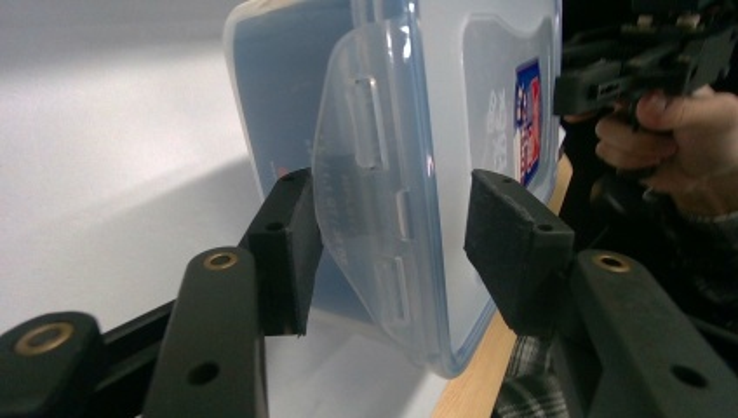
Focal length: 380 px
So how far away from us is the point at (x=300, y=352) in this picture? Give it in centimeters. 14.6 centimeters
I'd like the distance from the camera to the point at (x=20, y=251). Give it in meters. 0.110 meters
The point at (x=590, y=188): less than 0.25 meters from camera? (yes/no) no
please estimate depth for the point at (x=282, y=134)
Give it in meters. 0.121 meters
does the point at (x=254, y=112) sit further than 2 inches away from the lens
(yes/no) yes
